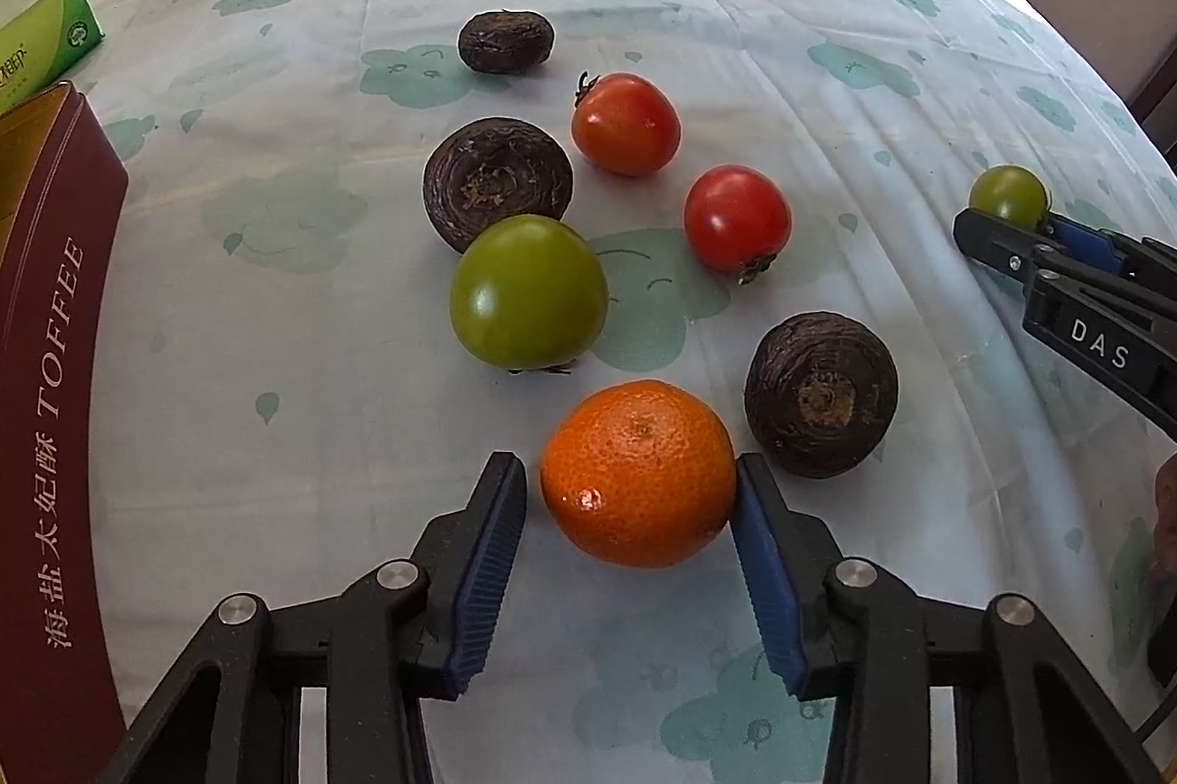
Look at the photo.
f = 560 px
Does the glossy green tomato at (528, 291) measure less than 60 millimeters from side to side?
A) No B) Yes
B
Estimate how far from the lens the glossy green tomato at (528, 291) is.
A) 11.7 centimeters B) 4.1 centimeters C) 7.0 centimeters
A
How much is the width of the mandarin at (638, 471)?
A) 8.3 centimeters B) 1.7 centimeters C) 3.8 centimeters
C
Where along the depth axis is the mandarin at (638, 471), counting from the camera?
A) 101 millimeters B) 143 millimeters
A
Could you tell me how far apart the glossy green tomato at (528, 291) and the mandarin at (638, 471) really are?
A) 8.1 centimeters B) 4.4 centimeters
B
